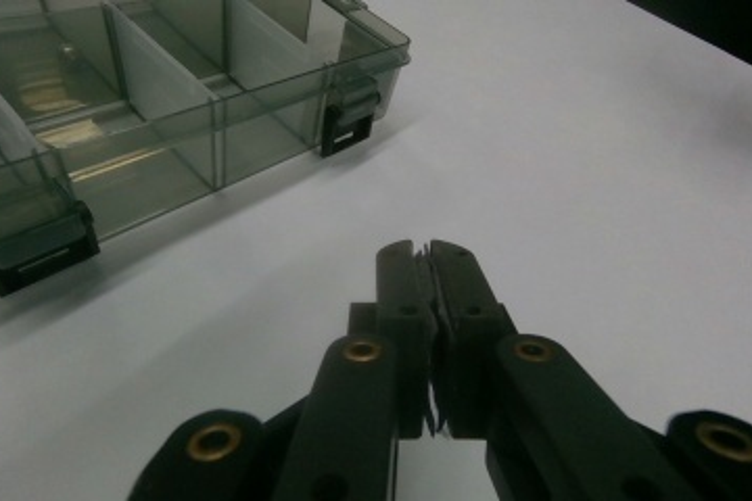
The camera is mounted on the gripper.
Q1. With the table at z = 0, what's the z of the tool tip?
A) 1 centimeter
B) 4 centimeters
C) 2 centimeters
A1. B

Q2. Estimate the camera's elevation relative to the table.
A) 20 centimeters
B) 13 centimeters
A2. B

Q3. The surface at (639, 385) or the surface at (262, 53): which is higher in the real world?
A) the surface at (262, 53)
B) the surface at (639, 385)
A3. A

